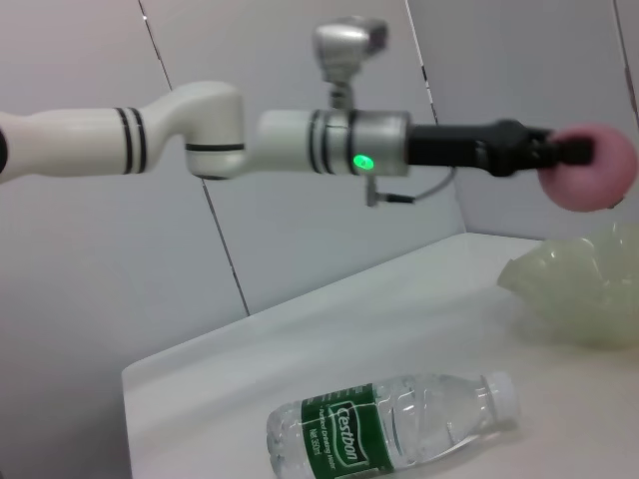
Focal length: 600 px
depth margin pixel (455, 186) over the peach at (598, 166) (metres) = 0.549
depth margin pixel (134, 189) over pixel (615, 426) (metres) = 0.509
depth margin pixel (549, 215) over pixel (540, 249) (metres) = 0.187
